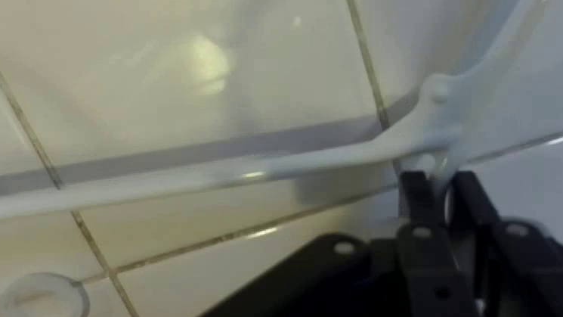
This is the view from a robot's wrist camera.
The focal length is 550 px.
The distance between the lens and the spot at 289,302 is 4.0 in.
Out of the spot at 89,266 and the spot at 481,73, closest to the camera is the spot at 481,73.
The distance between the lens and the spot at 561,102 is 7.0 in.
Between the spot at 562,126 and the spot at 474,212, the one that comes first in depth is the spot at 474,212.
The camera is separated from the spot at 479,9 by 6.6 in.
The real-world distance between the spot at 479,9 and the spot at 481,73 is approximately 0.8 in.
